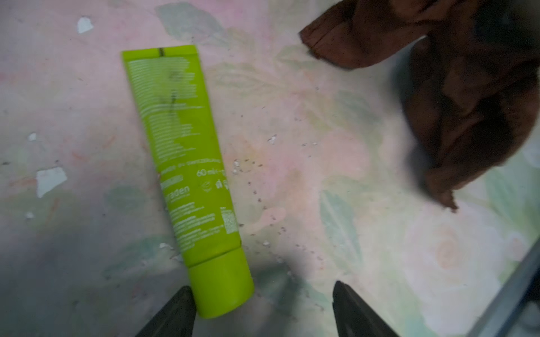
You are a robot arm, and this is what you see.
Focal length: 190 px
### Robot, is the brown cloth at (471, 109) under 7.4 inches from your finger tips? (Y/N)
Y.

### Along the approach axis only, how far from the fingertips to the lime-green toothpaste tube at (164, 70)? In inches, please.
About 2 inches.

### right shift needed to reach the lime-green toothpaste tube? (Y/N)
N.

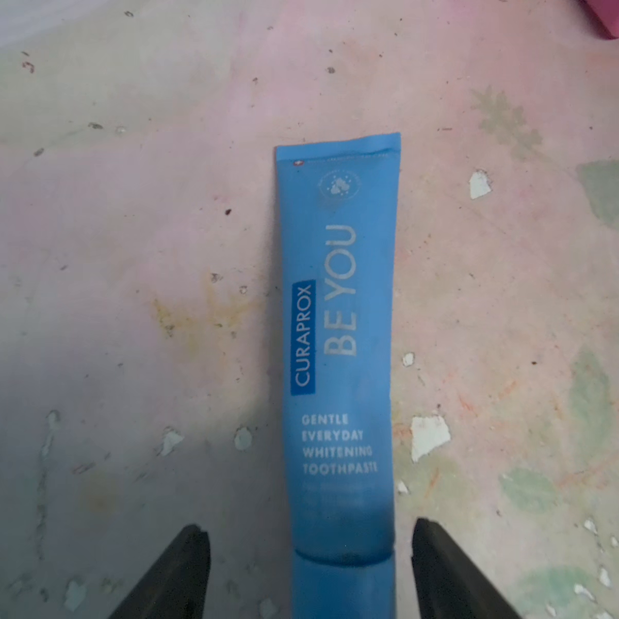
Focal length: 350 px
### Robot, is the blue toothpaste tube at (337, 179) under 2 inches from your finger tips? (Y/N)
N.

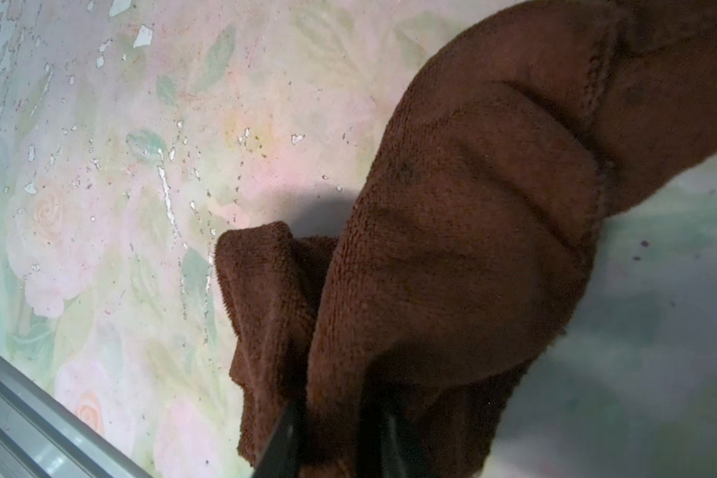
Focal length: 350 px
### Robot, is the brown cloth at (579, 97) under 2 inches from your finger tips? (Y/N)
N.

